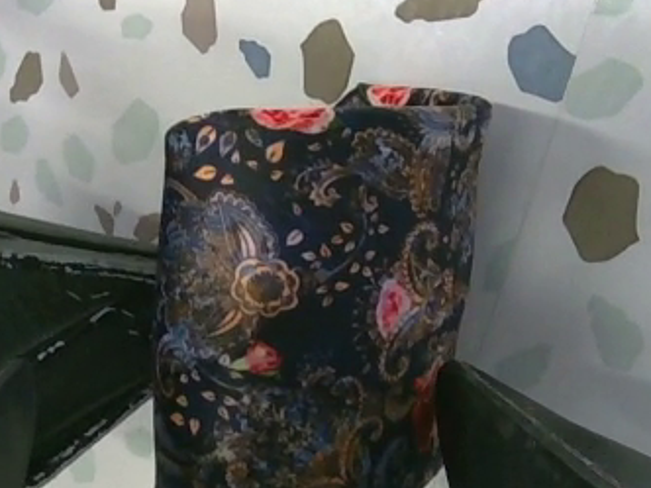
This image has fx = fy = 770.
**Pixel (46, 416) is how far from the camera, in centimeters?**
About 17.5 centimeters.

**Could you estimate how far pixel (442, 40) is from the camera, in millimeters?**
About 172 millimeters.

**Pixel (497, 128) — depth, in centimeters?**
About 16.8 centimeters.

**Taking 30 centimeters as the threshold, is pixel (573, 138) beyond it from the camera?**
No.

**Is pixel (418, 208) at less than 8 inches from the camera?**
Yes.

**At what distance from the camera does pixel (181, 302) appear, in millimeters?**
About 127 millimeters.

